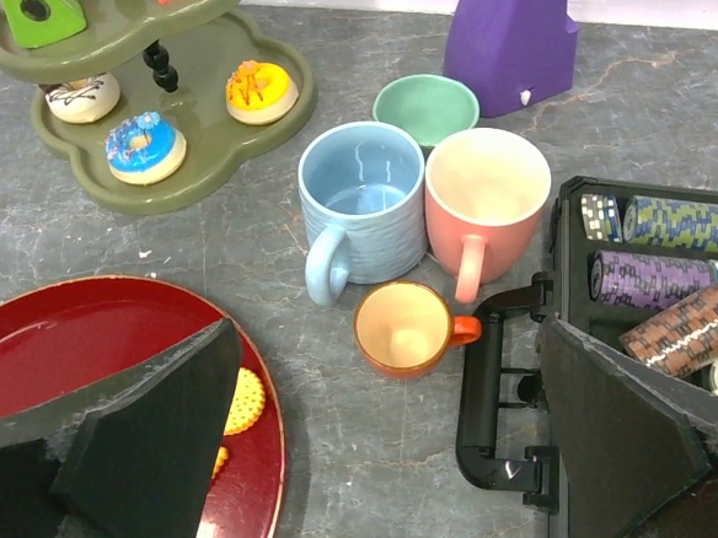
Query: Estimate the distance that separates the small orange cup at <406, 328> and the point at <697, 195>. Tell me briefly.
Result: My estimate is 24cm.
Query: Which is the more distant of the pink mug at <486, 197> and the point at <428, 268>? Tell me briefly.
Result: The point at <428, 268>, I'd say.
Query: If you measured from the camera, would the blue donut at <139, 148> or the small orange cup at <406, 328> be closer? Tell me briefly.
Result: The nearer one is the small orange cup.
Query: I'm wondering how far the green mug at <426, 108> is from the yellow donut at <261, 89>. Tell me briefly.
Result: Roughly 16cm in a straight line.
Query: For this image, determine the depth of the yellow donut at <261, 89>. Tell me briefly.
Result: The yellow donut at <261, 89> sits about 51cm away.
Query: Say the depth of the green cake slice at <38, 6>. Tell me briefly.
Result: It's about 39cm away.
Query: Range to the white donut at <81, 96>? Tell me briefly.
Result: Close to 53cm.
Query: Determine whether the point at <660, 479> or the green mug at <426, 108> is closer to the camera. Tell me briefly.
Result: The point at <660, 479> is closer.
